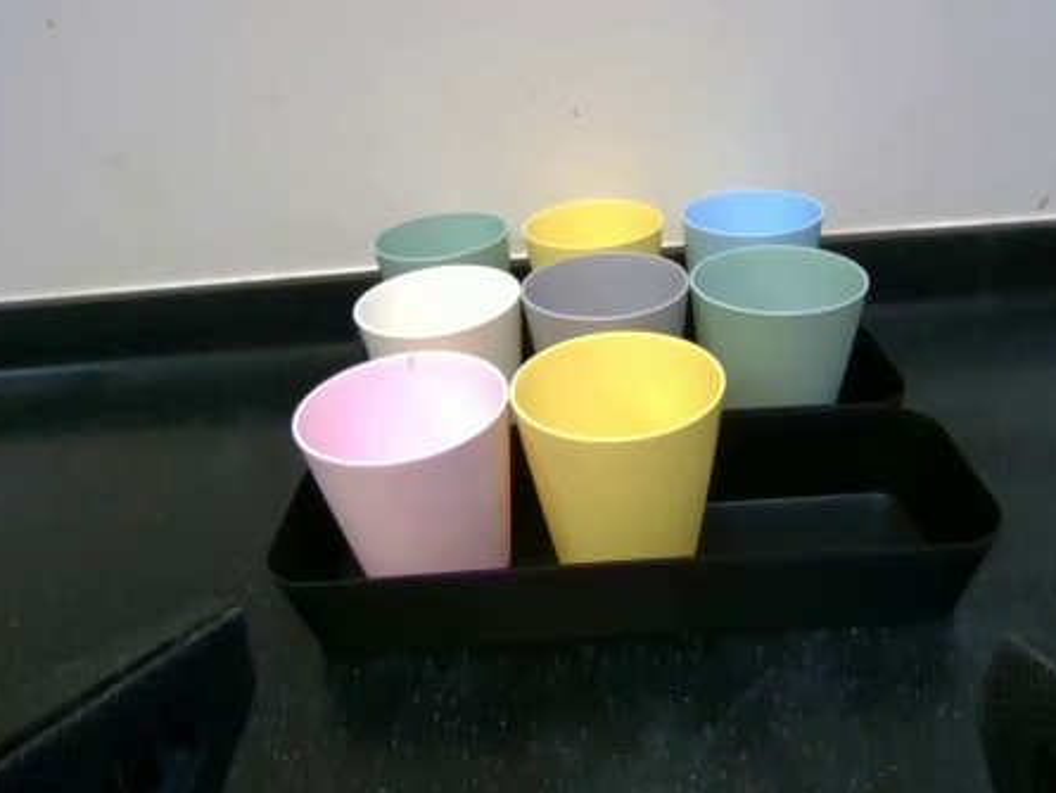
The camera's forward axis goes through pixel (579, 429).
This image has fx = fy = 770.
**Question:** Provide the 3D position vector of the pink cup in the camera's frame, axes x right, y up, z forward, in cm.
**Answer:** [-5.7, -1.2, 25.1]

